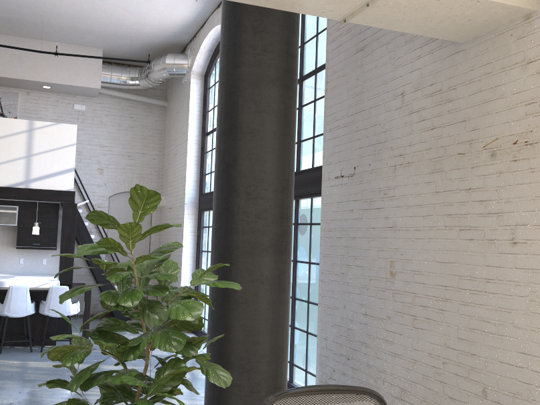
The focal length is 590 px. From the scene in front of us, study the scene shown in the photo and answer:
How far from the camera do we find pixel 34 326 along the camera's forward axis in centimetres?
873

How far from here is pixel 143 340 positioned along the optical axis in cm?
145

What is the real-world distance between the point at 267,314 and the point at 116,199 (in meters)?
9.55

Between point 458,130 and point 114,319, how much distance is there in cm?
287

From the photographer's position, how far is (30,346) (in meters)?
8.25

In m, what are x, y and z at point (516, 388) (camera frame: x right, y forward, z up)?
(1.33, 3.25, -1.01)

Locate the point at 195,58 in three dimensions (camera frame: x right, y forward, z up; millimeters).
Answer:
(-1355, 10609, 2605)

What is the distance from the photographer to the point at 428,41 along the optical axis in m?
4.17

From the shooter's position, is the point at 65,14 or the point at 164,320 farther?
the point at 65,14

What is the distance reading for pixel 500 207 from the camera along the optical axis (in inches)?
135

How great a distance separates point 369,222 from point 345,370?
4.16ft

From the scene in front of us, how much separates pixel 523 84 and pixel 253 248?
5.89 ft

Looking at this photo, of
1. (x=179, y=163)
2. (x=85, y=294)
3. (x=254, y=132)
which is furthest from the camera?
(x=179, y=163)

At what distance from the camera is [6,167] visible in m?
9.21

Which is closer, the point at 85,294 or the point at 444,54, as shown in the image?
the point at 444,54

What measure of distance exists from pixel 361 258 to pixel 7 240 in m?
8.71

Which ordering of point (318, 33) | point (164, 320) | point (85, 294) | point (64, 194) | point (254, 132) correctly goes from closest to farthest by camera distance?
point (164, 320)
point (254, 132)
point (318, 33)
point (85, 294)
point (64, 194)

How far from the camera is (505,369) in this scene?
3332 millimetres

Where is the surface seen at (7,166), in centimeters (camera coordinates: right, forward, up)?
(-416, 922, 58)

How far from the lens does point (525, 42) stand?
3.33m

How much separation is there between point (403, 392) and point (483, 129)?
1.91 metres

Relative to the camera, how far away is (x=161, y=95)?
12.9 meters

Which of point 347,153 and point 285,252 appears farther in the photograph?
point 347,153
